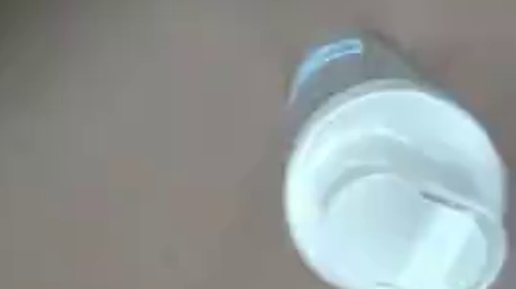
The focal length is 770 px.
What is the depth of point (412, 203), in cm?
18.9
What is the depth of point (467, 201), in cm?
19.6
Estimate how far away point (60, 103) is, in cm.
42.4
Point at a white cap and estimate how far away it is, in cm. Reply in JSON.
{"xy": [392, 193], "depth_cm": 18.9}
